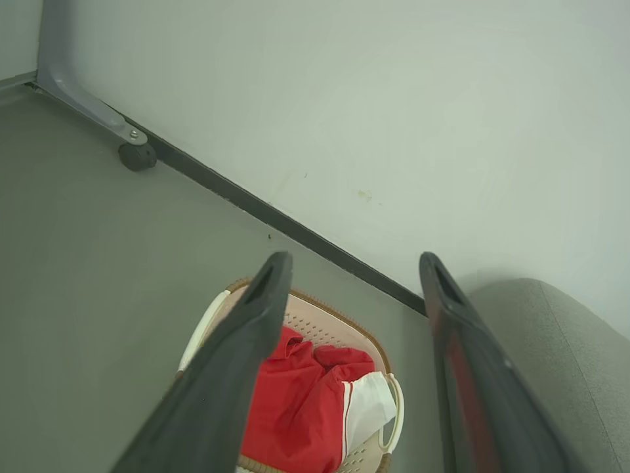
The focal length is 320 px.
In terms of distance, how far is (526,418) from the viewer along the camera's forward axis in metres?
0.054

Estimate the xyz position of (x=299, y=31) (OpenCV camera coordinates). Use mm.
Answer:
(-23, -326, 515)

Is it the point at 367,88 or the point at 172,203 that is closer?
the point at 367,88

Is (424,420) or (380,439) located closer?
(380,439)

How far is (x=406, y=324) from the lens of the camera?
0.783m

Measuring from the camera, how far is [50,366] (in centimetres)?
40.0

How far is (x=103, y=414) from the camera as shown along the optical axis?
1.295ft

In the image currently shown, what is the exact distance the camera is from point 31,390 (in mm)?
376

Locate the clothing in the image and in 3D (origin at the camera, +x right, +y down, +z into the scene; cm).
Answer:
(298,407), at (-2.1, 23.7, 42.9)

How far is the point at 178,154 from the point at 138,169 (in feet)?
0.272

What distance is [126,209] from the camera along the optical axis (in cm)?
59.4

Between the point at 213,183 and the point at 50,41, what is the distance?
34.4 centimetres

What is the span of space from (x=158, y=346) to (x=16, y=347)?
156 mm

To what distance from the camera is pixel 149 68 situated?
603mm

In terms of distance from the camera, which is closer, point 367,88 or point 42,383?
point 42,383

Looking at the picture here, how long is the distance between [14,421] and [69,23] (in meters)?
0.621

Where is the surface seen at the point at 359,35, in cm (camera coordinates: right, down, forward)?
(7.1, -31.7, 49.9)

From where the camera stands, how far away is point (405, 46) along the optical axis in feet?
1.613
